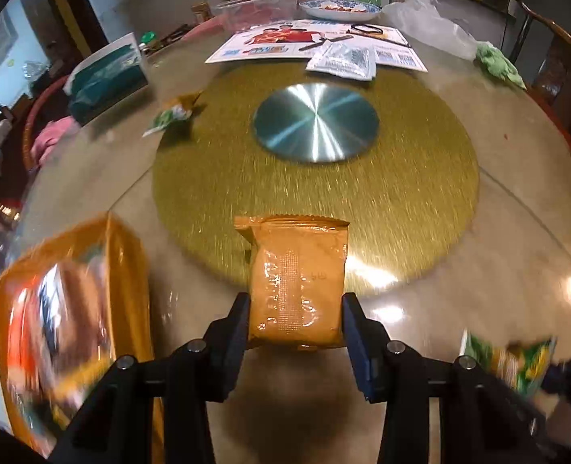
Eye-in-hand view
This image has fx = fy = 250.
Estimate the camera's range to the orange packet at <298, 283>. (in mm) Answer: 106
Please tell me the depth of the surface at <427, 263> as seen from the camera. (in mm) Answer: 147
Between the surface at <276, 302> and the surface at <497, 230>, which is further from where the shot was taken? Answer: surface at <497, 230>
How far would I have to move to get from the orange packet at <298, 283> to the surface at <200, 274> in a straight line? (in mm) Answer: 102
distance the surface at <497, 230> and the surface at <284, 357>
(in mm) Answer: 212
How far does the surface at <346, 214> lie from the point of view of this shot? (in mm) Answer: 167
